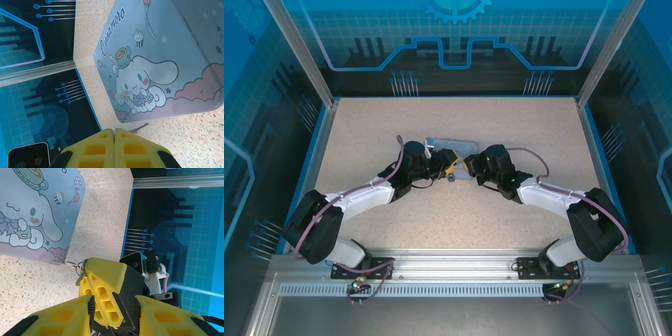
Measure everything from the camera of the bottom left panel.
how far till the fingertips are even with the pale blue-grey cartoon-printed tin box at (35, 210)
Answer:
6.9 cm
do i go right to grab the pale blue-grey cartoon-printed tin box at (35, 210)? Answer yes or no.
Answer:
no
